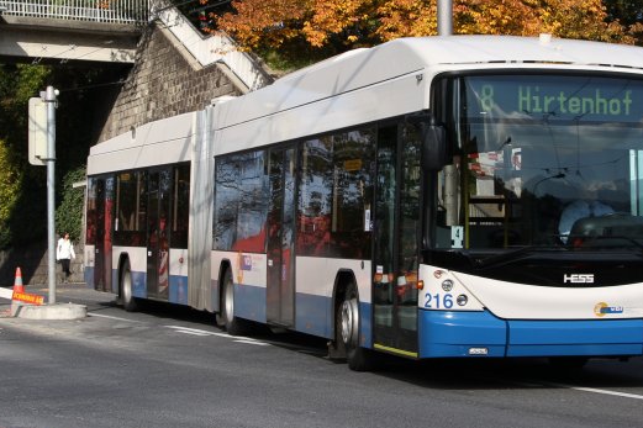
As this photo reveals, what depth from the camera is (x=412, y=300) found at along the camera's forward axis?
1285cm

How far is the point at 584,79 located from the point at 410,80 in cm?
165

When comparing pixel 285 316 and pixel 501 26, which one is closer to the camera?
pixel 285 316

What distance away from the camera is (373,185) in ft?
46.5

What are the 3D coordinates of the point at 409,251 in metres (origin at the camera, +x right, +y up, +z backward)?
(0.82, -0.34, -13.06)

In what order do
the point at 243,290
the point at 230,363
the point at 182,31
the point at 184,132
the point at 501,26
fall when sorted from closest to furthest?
the point at 230,363 < the point at 243,290 < the point at 184,132 < the point at 501,26 < the point at 182,31

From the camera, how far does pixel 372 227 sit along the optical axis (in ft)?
46.4

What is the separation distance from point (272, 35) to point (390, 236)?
2514 centimetres

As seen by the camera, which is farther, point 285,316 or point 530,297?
point 285,316

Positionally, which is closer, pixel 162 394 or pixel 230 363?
pixel 162 394

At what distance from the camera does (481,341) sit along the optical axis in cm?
1239

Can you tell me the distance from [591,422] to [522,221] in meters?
2.24

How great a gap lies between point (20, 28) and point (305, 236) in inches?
1321

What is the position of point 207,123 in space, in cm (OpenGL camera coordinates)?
(-176, 140, -2184)

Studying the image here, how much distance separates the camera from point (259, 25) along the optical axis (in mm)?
36585

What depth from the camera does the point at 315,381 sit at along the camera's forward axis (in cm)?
1386

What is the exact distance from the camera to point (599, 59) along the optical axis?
13095 mm

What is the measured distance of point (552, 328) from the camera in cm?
1247

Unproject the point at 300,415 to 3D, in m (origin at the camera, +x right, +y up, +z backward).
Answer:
(-0.17, -1.61, -11.34)

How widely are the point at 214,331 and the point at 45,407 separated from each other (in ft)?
29.7

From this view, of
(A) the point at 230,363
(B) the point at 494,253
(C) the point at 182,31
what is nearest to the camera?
(B) the point at 494,253

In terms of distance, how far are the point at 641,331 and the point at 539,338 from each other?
988mm

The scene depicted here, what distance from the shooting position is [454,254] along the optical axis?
12416 mm
